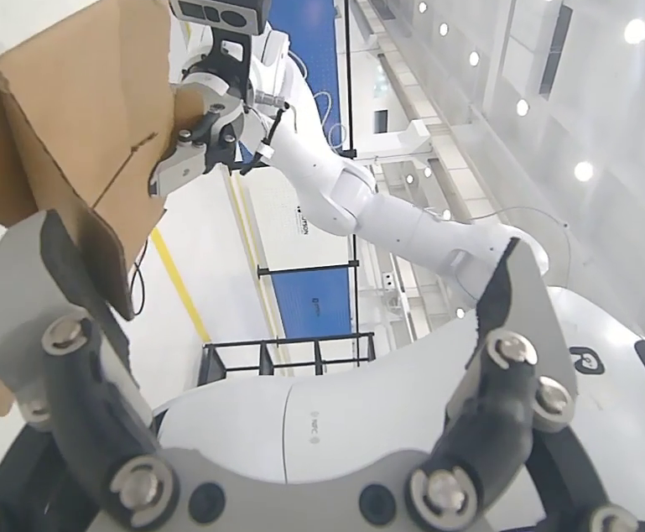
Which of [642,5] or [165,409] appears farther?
[642,5]

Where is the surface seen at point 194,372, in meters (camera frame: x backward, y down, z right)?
(-2.454, 0.641, -0.776)

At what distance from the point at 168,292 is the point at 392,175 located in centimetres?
521.0

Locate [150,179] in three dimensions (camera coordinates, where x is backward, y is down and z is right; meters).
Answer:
(-0.243, -0.054, -0.109)

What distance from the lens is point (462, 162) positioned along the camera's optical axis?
628.8 centimetres

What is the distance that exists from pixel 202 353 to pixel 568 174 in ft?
15.288

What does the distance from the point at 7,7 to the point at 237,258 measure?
351.8 cm

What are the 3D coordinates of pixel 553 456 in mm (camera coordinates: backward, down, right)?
(-75, 34, 41)

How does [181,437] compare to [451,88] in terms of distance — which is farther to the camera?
[451,88]

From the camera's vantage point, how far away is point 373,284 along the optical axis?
19.149 feet

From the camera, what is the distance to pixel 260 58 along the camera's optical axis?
1.189ft

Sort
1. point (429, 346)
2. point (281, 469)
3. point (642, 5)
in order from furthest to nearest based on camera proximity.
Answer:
point (642, 5) > point (429, 346) > point (281, 469)

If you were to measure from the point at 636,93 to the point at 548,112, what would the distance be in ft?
3.543

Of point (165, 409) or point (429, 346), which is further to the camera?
point (165, 409)

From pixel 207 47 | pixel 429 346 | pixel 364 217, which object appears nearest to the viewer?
pixel 207 47

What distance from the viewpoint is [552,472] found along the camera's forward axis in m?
0.075

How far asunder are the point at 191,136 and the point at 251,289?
4.071m

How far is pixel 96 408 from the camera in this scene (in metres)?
0.068

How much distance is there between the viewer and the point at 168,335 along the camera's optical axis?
211.7cm

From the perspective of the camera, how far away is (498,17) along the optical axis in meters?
5.029

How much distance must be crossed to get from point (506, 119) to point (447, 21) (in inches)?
78.93

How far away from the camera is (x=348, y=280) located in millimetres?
4474

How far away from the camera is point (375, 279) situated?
5878 mm
